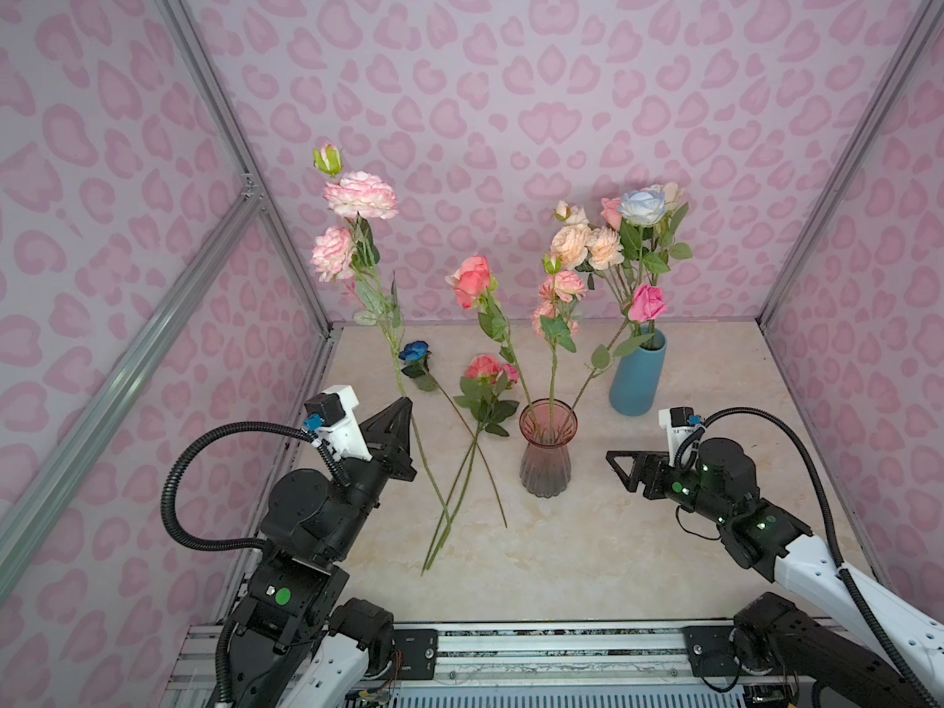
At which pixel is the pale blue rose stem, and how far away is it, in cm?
(643, 208), 73.1 cm
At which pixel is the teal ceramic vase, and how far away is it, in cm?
(636, 381), 100.7 cm
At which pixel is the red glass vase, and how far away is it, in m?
(548, 425), 0.828 m
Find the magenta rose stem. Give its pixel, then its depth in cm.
(646, 304), 64.9 cm
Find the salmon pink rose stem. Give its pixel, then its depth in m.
(473, 281), 0.700 m
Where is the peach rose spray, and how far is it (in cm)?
(577, 242), 73.3 cm
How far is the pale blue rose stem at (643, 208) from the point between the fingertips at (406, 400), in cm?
46.8
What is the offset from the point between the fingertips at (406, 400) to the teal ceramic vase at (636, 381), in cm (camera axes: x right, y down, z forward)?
40.7, -1.0, 37.6
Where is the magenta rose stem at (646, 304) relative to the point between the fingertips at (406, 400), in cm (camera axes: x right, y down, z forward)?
33.2, -13.4, 1.8
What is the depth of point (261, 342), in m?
1.011
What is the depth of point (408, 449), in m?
0.604
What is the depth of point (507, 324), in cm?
72.8
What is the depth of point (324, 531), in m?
0.469
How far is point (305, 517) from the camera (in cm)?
43.5
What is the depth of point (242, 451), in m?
0.931
